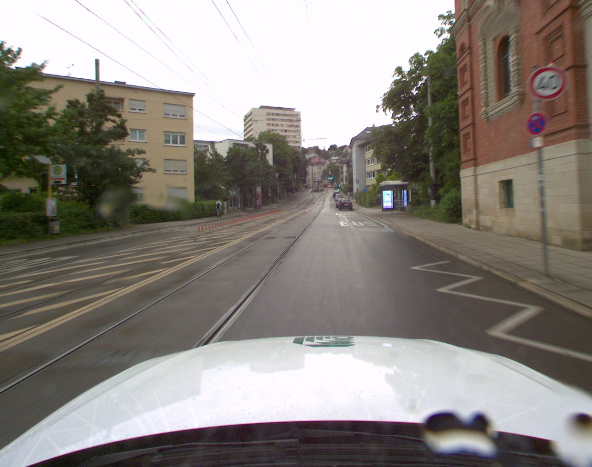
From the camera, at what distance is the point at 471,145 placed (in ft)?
49.3

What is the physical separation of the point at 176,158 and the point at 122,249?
83.3ft

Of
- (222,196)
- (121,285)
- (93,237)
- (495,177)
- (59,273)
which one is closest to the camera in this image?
(121,285)

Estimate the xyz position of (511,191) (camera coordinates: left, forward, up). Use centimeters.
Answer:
(-747, 1231, 146)

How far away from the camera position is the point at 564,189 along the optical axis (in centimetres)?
893

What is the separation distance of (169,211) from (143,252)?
2060 cm

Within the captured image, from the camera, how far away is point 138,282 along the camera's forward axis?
7.46 meters

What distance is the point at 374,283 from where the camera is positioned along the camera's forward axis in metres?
6.72

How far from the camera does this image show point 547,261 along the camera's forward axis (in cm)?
770

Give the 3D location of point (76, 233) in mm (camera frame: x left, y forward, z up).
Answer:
(11466, 20318, 116)

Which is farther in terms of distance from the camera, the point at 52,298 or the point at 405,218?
the point at 405,218

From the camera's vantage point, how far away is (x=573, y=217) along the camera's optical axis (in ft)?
28.5

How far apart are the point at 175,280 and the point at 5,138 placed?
14.0m

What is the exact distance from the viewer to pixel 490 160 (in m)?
13.3

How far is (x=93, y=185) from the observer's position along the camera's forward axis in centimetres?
2383

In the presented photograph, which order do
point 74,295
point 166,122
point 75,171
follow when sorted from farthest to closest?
point 166,122 > point 75,171 > point 74,295

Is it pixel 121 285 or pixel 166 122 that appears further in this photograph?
pixel 166 122

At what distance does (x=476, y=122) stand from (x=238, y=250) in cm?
1077

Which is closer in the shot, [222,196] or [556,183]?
[556,183]

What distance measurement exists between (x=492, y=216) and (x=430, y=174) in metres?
11.9

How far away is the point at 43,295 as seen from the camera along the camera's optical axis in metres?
6.93

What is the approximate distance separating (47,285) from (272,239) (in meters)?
8.11

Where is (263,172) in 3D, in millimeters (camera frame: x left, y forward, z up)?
(6560, 76177, 12619)
